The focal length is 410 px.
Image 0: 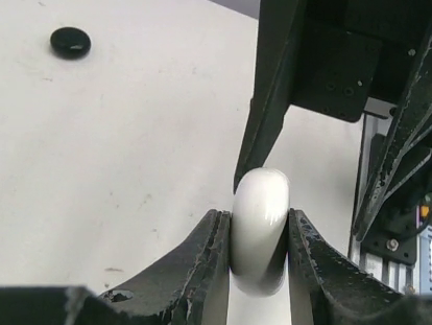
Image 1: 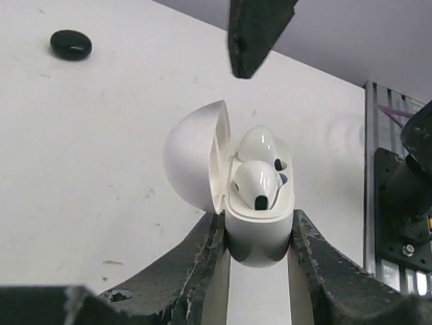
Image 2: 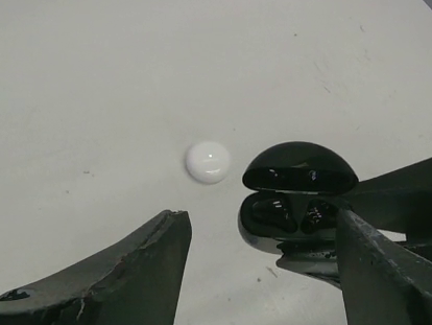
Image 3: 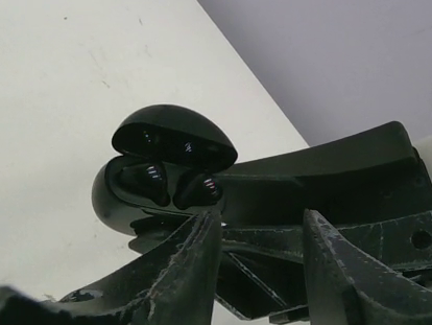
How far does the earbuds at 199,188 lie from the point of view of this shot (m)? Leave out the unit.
0.153
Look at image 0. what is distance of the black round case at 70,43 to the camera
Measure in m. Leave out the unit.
0.551
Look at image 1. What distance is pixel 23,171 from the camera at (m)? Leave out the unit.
0.401
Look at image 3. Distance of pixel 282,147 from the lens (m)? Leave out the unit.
0.670
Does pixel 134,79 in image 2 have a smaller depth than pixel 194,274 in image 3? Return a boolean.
False
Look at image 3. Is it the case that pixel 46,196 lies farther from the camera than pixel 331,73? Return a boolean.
False
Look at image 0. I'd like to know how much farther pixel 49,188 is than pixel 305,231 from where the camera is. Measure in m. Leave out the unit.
0.328
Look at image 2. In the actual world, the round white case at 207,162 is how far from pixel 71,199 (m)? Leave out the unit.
0.141
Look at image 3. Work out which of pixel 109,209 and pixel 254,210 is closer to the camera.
pixel 109,209
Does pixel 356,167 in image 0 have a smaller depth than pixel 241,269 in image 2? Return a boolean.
False
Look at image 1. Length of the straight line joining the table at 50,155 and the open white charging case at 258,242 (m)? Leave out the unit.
0.355
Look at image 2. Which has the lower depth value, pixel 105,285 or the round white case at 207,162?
pixel 105,285
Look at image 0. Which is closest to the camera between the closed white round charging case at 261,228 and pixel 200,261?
pixel 200,261
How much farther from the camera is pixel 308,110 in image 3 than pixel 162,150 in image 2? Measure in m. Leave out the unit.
0.274
